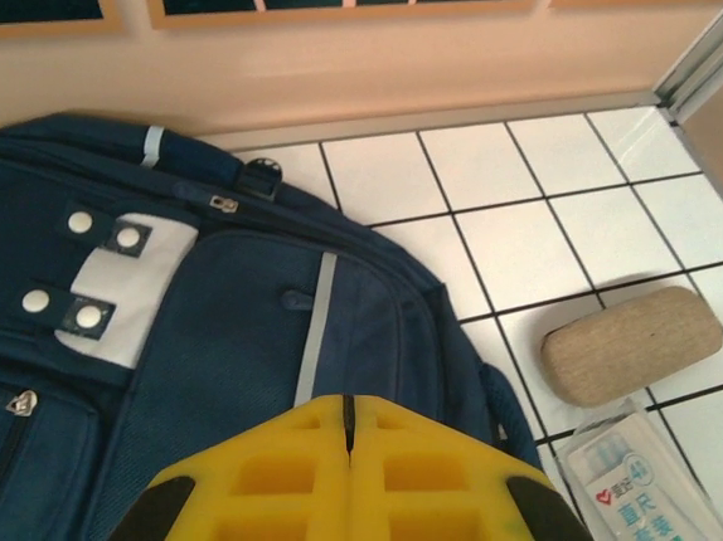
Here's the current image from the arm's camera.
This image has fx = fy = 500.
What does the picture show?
A yellow gripper is above a navy blue backpack lying on a white tiled surface, with a rounded brown object and a clear plastic package to the right.
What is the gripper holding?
The gripper doesn't appear to be holding anything; its yellow fingers are closed together in front of the bag.
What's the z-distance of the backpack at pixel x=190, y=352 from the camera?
~30.0 centimetres.
